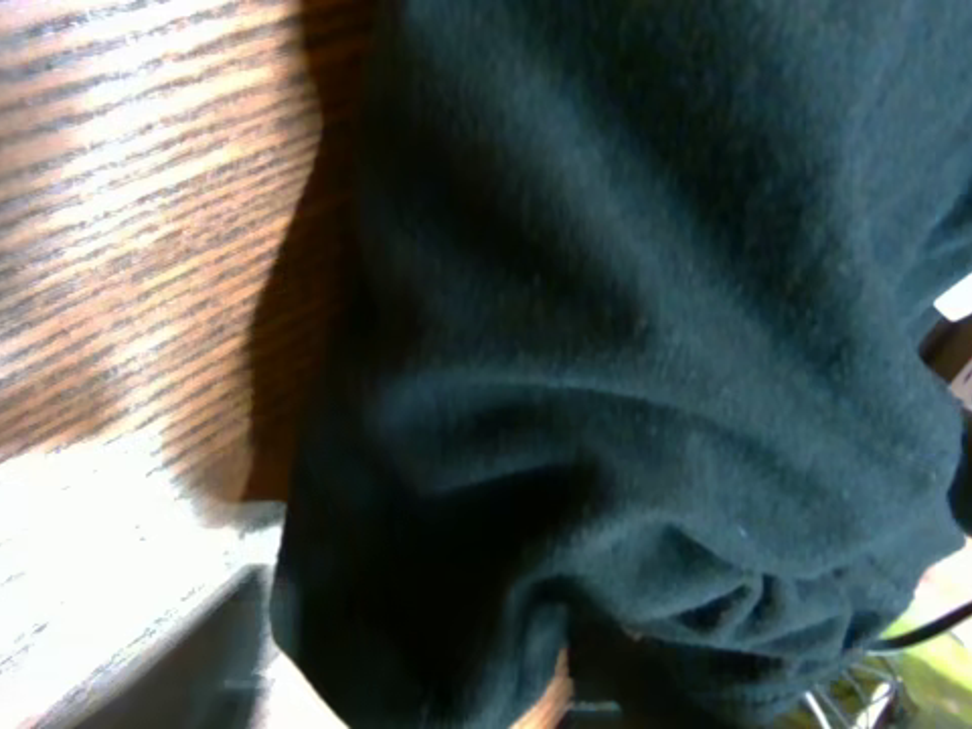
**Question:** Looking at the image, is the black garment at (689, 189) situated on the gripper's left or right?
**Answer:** Right

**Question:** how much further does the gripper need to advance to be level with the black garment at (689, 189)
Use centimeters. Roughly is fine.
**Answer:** 3 centimeters

